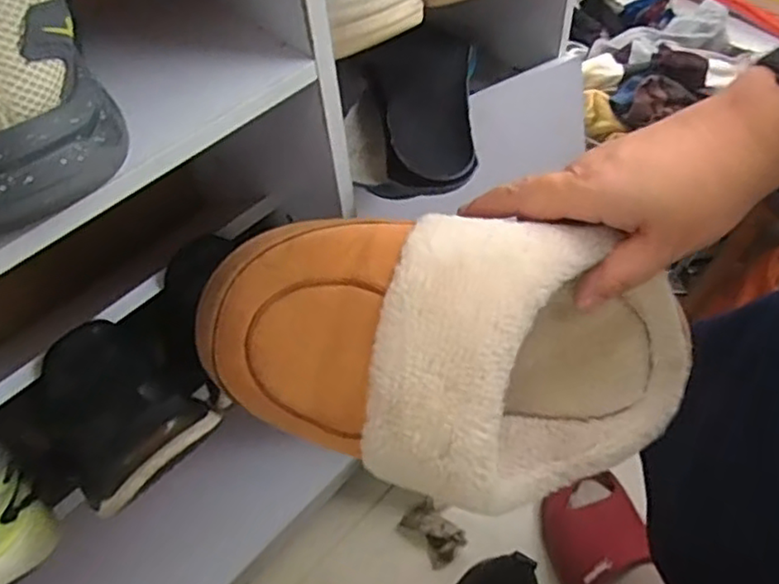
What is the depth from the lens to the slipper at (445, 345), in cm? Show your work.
Edges: (196, 336), (689, 376)
Physical size across the line of sight ~ 24.9 cm
Size in the image = sqrt((689 - 196)**2 + (376 - 336)**2) = 495 px
Focal length ~ 650 px
Distance from the camera = focal length * physical size / size in the image = 650 * 24.9 / 495 = 32.7 cm
